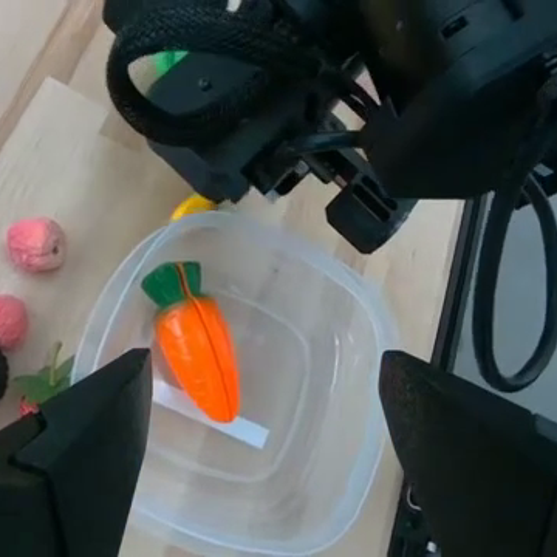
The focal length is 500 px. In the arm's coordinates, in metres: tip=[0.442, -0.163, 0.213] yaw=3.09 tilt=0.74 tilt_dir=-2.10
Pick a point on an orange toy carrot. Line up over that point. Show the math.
Orange toy carrot: at (198, 355)
Where the gripper would land: (109, 409)
Offset right in the picture: about 0.038 m
Offset up in the picture: about 0.027 m
Picture right, in the arm's axes = (cos(yaw), sin(yaw)) = (cos(3.09), sin(3.09)) = (-0.999, 0.052)
Picture up, in the arm's axes = (-sin(yaw), cos(yaw)) = (-0.052, -0.999)
Move = offset right * picture right + offset up * picture up = 0.038 * (-0.999, 0.052) + 0.027 * (-0.052, -0.999) = (-0.039, -0.025) m
Target = tip + move = (0.442, -0.163) + (-0.039, -0.025) = (0.403, -0.188) m
Distance to move = sqrt((-0.039)^2 + (-0.025)^2) = 0.046 m
Lined up before the move (within 0.02 m)? 0.046 >= 0.02, so no
